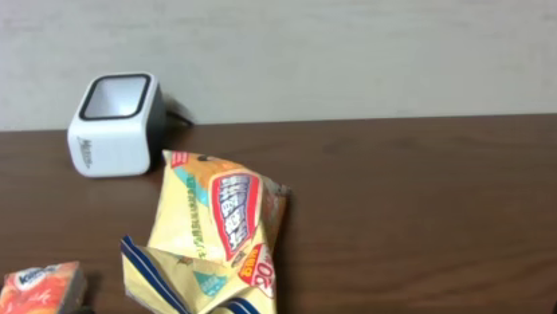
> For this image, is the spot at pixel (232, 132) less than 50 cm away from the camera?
no
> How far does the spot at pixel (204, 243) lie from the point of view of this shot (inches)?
Its depth is about 13.2 in.
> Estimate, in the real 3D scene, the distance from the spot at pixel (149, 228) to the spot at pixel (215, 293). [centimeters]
Close to 16.7 cm.
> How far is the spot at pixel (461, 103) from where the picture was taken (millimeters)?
Estimated at 588 mm.
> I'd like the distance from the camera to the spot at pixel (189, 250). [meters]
That's 0.335 m.
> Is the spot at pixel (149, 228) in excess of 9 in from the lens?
yes
